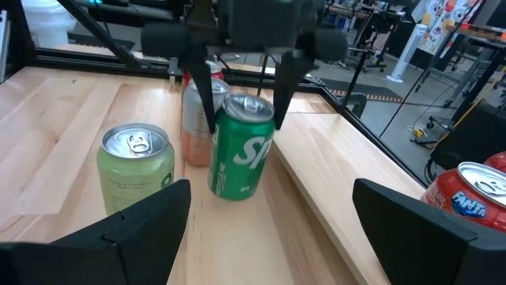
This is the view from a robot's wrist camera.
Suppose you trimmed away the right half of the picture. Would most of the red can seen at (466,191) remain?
no
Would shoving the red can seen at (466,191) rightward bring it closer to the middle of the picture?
no
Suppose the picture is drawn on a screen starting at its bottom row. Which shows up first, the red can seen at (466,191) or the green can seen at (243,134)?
the red can
